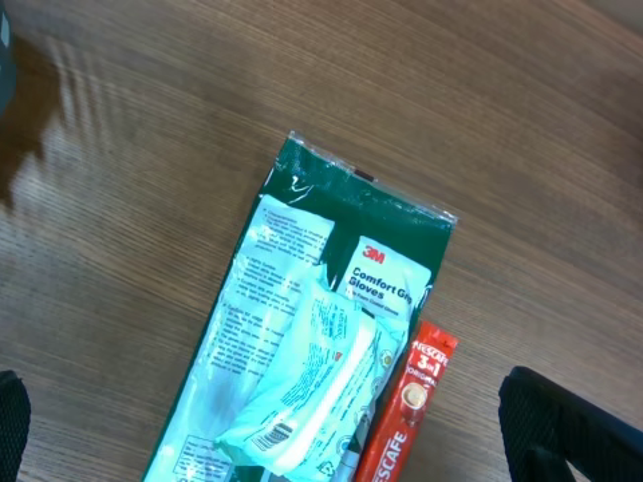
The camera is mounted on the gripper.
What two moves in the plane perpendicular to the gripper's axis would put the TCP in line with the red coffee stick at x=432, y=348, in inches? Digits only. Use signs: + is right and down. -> +4.3, +5.0
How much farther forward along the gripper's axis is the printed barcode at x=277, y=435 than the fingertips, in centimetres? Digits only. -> 9.8
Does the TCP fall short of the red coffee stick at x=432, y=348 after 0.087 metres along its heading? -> Yes.
